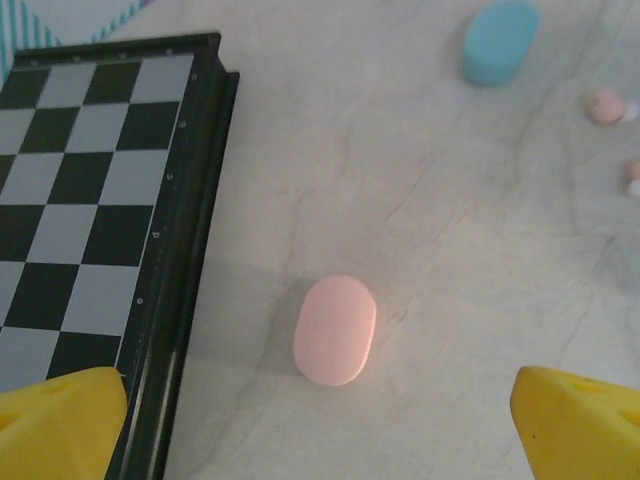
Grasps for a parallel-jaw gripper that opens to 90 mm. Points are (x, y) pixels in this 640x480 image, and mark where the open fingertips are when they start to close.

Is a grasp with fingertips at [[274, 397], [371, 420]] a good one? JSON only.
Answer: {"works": false, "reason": "slips"}

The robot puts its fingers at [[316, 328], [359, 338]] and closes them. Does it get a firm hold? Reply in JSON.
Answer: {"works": false, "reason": "too_narrow"}

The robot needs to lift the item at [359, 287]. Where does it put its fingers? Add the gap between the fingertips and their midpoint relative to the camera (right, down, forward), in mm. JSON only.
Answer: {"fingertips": [[286, 320], [392, 346]], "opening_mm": 63, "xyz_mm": [14, 53, 228]}

